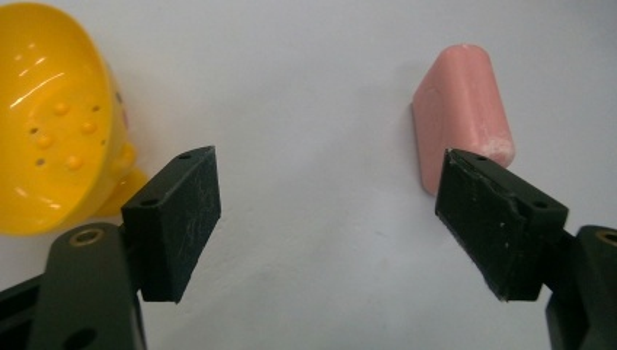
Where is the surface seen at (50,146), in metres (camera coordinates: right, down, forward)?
(-0.136, -0.015, 0.165)

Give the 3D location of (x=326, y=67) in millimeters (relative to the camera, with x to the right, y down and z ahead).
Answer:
(13, -79, 234)

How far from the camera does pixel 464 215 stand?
0.303 feet

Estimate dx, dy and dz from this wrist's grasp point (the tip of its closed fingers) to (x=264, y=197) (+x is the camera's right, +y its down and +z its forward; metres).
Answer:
(-0.031, 0.018, 0.080)

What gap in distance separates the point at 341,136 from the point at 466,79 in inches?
3.13

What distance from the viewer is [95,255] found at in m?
0.06

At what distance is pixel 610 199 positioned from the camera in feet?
0.68

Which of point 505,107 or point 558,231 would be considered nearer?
point 558,231

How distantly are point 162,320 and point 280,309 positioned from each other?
0.06 meters

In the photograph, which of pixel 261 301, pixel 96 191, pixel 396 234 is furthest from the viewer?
pixel 396 234

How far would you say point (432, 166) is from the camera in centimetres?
18.1

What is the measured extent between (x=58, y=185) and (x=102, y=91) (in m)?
0.06

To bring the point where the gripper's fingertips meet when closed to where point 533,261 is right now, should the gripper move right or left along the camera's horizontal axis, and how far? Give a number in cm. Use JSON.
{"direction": "right", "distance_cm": 4.8}

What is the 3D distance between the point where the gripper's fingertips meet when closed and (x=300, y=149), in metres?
0.10

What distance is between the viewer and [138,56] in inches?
8.80

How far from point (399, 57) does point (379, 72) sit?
24mm

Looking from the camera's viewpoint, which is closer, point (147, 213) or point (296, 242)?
point (147, 213)

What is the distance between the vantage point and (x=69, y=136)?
0.17 m

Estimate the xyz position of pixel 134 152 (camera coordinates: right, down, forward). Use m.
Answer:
(-0.085, -0.011, 0.153)

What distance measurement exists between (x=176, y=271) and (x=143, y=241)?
0.45 inches

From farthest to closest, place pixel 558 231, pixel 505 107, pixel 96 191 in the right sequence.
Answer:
1. pixel 505 107
2. pixel 96 191
3. pixel 558 231

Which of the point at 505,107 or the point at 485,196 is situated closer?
the point at 485,196

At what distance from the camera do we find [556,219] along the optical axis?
0.07m

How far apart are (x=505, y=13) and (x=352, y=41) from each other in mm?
147

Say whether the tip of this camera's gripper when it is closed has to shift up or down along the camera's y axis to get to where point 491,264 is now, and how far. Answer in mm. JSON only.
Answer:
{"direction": "down", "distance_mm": 28}

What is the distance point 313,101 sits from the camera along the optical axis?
22.0 centimetres

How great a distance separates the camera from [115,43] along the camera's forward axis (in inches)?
8.92
